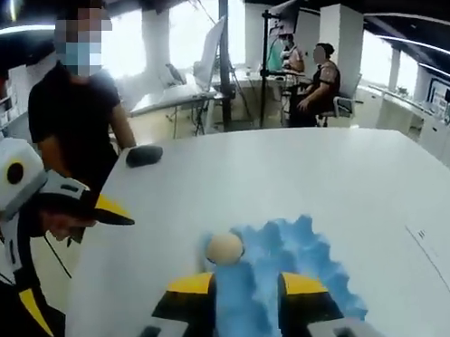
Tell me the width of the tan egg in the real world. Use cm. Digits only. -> 4.0
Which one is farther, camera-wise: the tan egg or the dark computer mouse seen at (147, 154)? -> dark computer mouse
